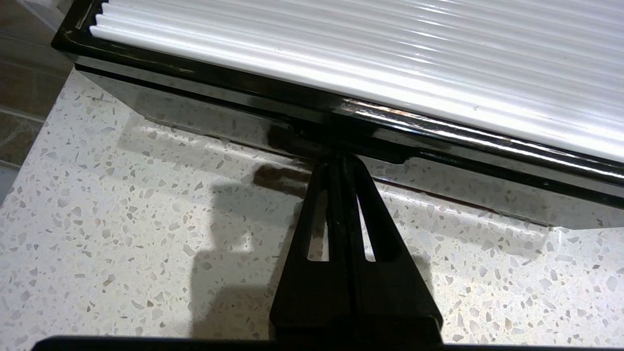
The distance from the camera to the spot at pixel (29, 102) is 45cm.
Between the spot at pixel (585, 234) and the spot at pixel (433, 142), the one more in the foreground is the spot at pixel (433, 142).
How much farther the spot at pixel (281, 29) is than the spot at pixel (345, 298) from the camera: 4cm.
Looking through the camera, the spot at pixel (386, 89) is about 10cm away.
